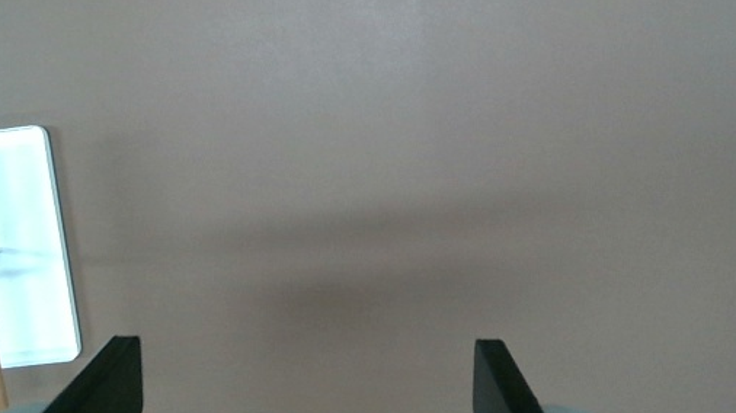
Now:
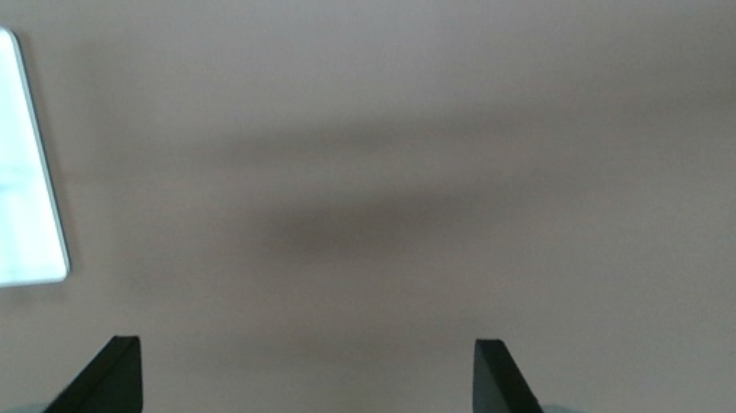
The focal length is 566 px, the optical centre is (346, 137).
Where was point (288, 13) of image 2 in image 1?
[291, 109]
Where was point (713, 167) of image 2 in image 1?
[692, 246]
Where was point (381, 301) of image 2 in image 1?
[381, 382]
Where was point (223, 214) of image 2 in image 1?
[229, 295]
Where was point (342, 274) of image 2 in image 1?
[342, 354]
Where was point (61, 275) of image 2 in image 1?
[73, 356]
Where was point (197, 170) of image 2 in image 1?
[206, 254]
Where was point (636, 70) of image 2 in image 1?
[610, 156]
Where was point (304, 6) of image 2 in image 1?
[305, 103]
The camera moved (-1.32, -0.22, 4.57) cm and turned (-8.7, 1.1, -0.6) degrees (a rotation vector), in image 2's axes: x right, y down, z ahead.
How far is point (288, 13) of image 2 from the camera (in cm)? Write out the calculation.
Match in image 1: (291, 109)
Lens distortion: small
Corrected for the turn = (291, 109) rotated by (8.7, -1.1, 0.6) degrees = (280, 21)
Parallax in x = 280 - 288 = -8 px, too small to triangulate
Depth by eye: about 48.7 cm
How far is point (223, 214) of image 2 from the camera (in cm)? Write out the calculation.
Match in image 1: (229, 295)
Lens distortion: small
Corrected for the turn = (229, 295) rotated by (8.7, -1.1, 0.6) degrees = (220, 205)
Parallax in y = 205 - 214 = -9 px, too small to triangulate
Depth by eye: about 53.7 cm
